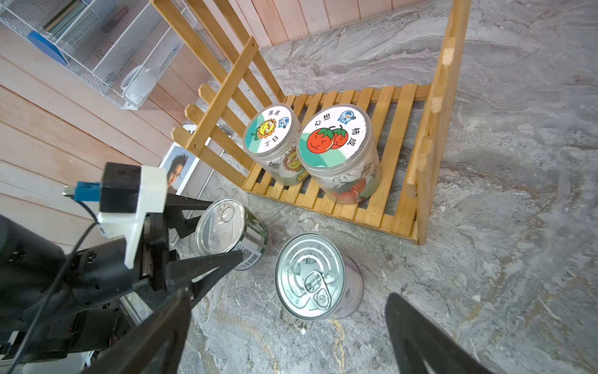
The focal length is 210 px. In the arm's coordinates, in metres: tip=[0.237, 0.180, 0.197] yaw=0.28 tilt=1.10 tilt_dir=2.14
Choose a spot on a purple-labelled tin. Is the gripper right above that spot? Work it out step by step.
Purple-labelled tin: pixel (314, 279)
Going straight down, the gripper lands at: (369, 317)
Gap right in the image ≈ -0.032 m
Gap up in the image ≈ 0.028 m
Image right, in the arm's axes = (cos(yaw), sin(yaw)) = (cos(0.28), sin(0.28)) = (0.961, 0.276)
Image up, in the arm's axes = (-sin(yaw), cos(yaw)) = (-0.276, 0.961)
Move = gap right × image right + gap up × image up = -0.032 × (0.961, 0.276) + 0.028 × (-0.276, 0.961) = (-0.038, 0.018) m
New position = tip + move = (0.237, 0.180) + (-0.038, 0.018) = (0.199, 0.198) m
Distance to move = √((-0.038)² + 0.018²) = 0.042 m
Lined up (within 0.02 m)? 0.042 ≥ 0.02, so no
